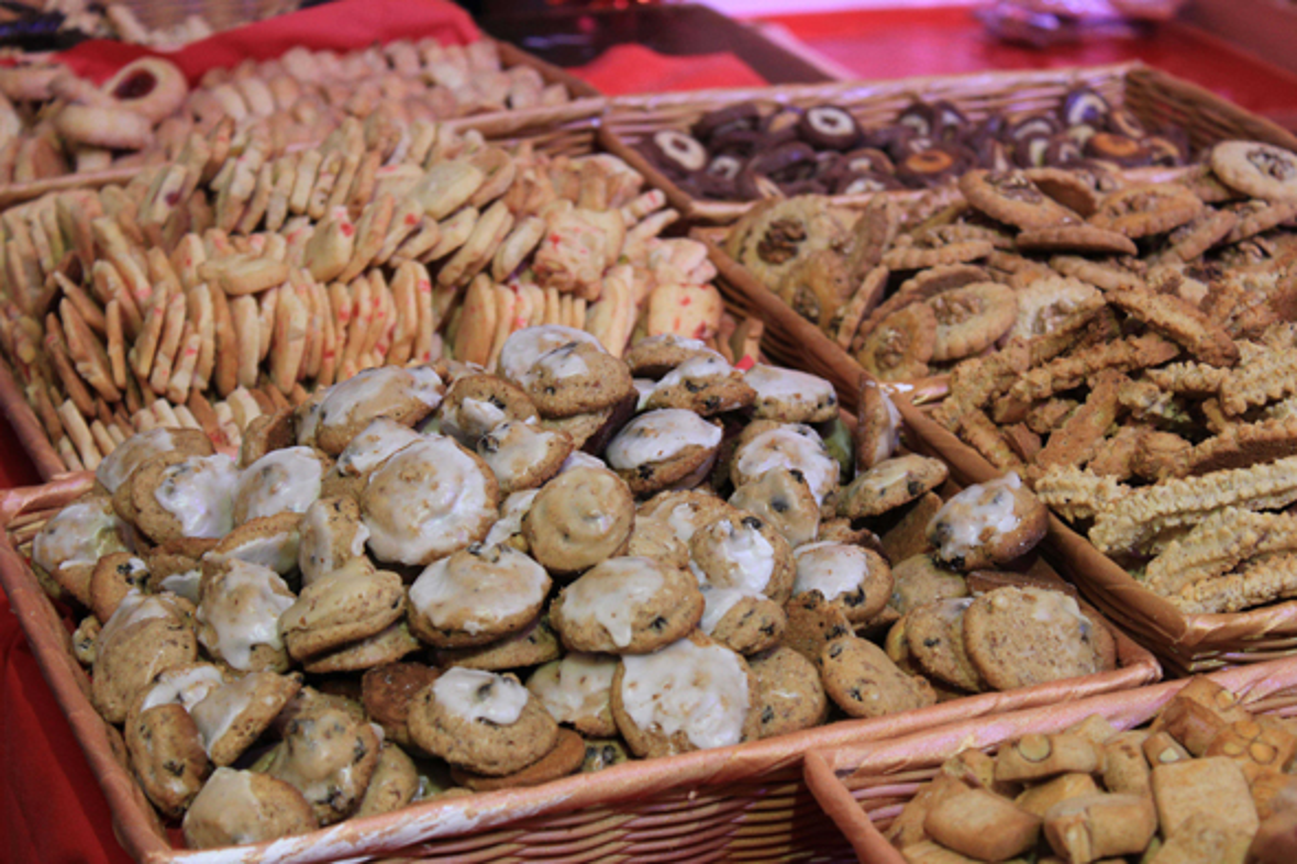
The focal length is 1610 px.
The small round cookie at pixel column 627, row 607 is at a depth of 19.8 inches.
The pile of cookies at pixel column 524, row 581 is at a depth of 20.2 inches.
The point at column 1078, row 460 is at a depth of 24.8 inches.
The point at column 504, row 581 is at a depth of 20.0 inches.
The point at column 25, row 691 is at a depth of 23.6 inches.
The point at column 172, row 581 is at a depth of 22.1 inches.
